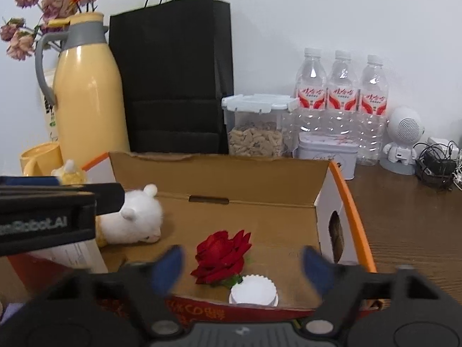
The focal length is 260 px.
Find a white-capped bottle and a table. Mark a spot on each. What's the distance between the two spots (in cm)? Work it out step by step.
White-capped bottle: at (254, 293), depth ≈ 19.1 cm
Table: at (437, 244), depth ≈ 26.9 cm
Difference in the image plane ≈ 24.5 cm
Depth difference = 26.9 - 19.1 = 7.8 cm
Total distance = sqrt(difference in the image plane^2 + depth difference^2) = sqrt(24.5^2 + 7.8^2) = 25.7 cm
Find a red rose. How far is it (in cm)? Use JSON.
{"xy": [224, 256], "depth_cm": 21.8}
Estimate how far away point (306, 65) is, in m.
0.472
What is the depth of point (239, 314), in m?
0.133
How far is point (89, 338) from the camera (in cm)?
4.6
